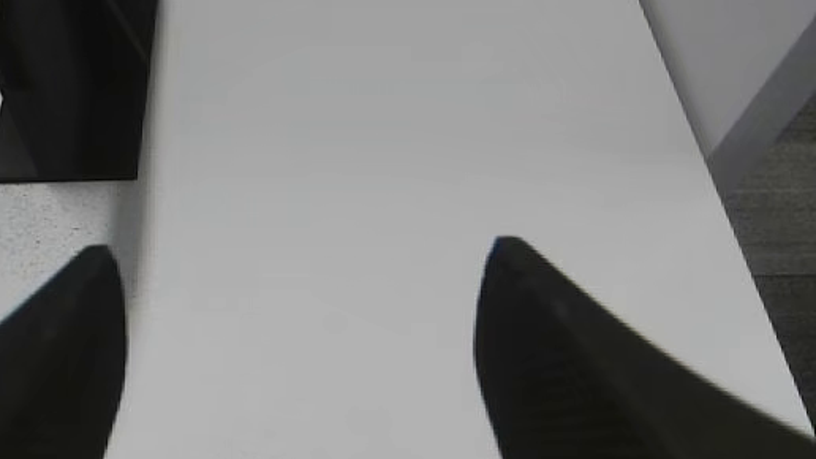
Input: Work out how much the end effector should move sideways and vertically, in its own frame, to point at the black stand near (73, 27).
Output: left by 11.3 cm; down by 3.8 cm
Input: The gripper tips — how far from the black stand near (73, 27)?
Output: 31.1 cm
